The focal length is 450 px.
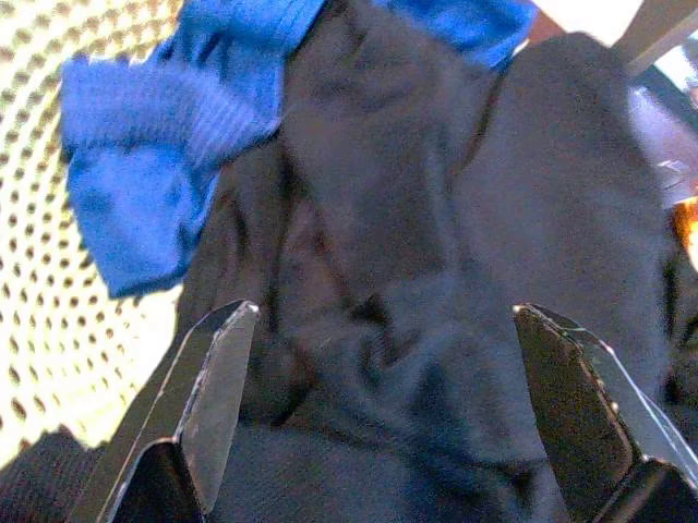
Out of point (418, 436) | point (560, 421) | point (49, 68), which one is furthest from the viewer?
point (49, 68)

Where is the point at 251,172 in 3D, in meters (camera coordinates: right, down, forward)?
(-0.039, -0.034, 0.176)

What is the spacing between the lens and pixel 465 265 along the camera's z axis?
15.7 cm

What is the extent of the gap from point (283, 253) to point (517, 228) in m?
0.090

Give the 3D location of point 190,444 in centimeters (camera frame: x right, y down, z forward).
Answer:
(-2.4, 2.8, 6.7)

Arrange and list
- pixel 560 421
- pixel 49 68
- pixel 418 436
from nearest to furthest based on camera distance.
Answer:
pixel 560 421 → pixel 418 436 → pixel 49 68

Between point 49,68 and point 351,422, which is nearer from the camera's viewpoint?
point 351,422

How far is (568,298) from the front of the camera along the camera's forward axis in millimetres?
161

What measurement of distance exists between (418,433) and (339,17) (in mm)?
168

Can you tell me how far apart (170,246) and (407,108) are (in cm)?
10.9

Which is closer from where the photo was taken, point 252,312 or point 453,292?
point 252,312

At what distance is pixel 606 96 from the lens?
0.654ft

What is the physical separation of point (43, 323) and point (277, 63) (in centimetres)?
13.7

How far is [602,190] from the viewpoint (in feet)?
0.599

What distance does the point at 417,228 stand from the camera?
15.9 cm

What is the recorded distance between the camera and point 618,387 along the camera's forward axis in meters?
0.073

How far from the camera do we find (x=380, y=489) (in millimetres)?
116

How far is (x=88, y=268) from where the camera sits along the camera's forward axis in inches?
7.22

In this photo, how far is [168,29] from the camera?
194mm

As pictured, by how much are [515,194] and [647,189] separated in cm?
5.9

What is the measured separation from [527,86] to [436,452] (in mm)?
166

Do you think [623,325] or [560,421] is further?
[623,325]

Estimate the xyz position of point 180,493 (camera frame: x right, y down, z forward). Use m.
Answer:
(-0.027, 0.036, 0.069)
